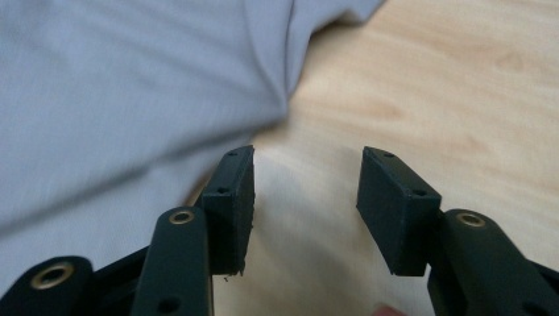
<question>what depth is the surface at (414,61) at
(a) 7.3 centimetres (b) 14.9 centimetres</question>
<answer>b</answer>
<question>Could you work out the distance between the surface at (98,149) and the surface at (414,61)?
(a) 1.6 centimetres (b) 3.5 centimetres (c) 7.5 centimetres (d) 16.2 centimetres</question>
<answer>d</answer>
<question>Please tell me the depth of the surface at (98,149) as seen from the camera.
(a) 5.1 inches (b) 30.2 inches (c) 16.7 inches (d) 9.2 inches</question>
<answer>a</answer>
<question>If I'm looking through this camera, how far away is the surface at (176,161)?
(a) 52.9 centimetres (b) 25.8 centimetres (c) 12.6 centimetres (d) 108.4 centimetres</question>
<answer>c</answer>
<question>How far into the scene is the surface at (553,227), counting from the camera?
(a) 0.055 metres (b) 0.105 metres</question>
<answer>b</answer>
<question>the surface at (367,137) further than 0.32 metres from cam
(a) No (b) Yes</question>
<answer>a</answer>
